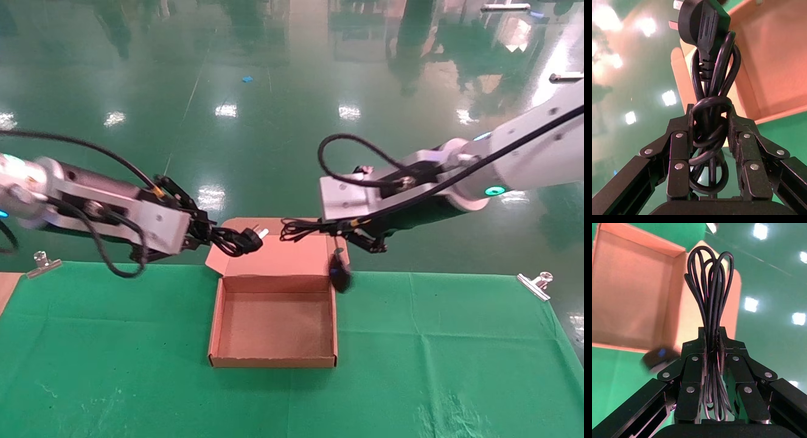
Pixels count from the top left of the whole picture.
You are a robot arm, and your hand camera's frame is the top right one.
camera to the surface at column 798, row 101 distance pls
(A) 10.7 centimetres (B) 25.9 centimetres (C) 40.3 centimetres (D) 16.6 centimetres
C

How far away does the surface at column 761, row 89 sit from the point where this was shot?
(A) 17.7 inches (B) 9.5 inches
A

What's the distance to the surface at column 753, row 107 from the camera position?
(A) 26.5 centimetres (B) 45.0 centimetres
B

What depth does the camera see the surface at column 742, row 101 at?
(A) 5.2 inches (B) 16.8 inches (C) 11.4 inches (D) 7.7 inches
B

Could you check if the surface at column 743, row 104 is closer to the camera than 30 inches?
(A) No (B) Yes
B

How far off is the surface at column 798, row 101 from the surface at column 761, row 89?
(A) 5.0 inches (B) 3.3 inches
B

